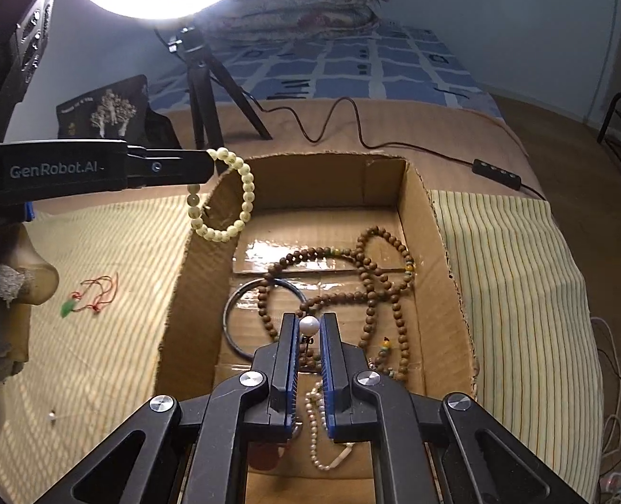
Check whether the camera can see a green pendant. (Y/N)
Y.

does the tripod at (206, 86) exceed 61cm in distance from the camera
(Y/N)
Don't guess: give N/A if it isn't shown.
N.

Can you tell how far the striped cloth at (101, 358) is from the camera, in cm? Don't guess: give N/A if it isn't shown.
21.4

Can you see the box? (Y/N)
Y.

